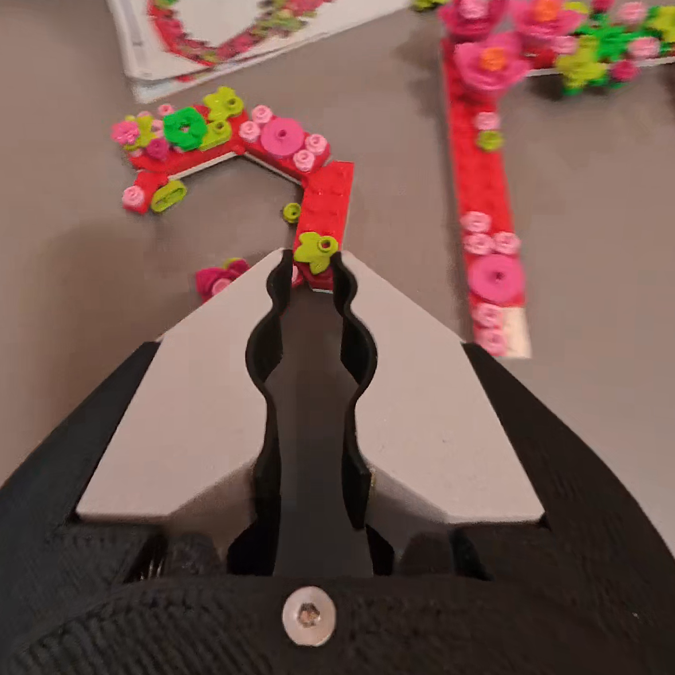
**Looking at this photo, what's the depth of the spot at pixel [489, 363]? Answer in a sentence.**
The spot at pixel [489, 363] lies at roughly 9.3cm from the camera.

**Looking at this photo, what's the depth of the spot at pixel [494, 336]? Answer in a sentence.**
The spot at pixel [494, 336] lies at roughly 14.4cm from the camera.

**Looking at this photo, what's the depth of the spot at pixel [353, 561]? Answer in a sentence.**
The spot at pixel [353, 561] lies at roughly 14.0cm from the camera.

